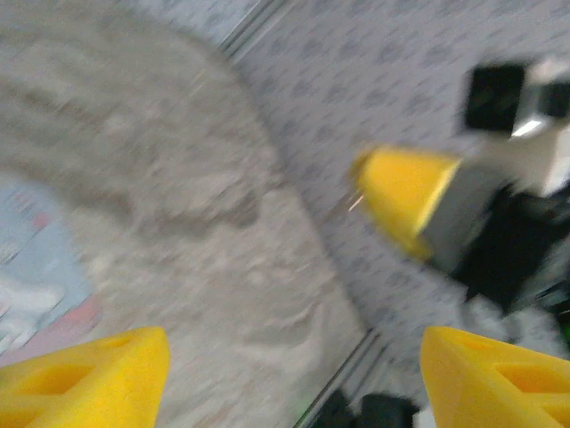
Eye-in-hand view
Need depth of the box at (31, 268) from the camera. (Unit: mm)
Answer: 255 millimeters.
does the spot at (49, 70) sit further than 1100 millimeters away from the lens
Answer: No.
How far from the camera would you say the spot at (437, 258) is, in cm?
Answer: 16.7 centimeters.
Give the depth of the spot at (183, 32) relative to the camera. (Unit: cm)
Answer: 70.6 centimeters.
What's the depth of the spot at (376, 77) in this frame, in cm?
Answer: 69.4 centimeters.
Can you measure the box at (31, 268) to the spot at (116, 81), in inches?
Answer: 13.7 inches.
